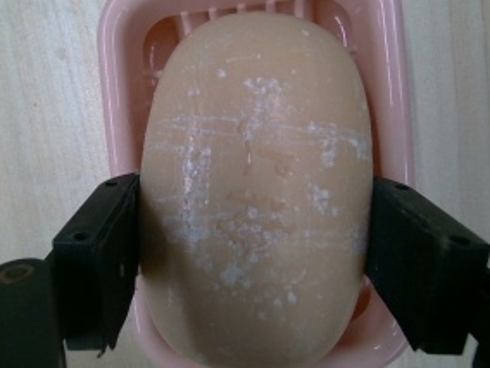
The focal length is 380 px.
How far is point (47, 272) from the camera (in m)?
0.065
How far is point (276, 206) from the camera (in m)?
0.074
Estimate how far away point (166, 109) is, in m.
0.080
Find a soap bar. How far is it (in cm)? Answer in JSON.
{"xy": [256, 168], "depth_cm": 7.3}
